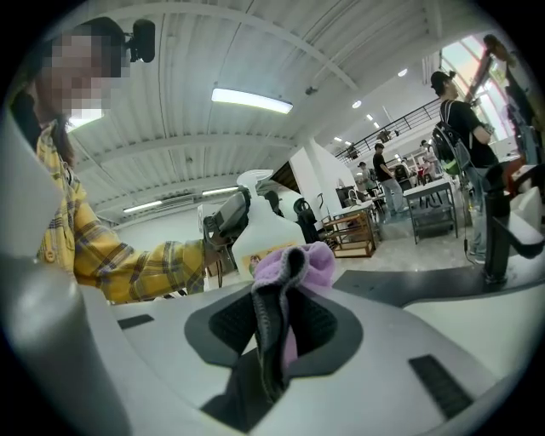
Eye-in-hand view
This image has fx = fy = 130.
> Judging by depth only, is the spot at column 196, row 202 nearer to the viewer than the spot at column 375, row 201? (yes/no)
no
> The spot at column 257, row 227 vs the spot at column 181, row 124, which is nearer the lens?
the spot at column 257, row 227
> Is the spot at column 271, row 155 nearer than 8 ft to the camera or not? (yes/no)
no
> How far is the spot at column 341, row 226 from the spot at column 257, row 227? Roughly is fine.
9 ft
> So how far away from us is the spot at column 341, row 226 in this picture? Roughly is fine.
8 ft
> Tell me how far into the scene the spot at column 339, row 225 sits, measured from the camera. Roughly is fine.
8 ft
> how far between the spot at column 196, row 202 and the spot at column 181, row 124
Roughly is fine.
10 ft
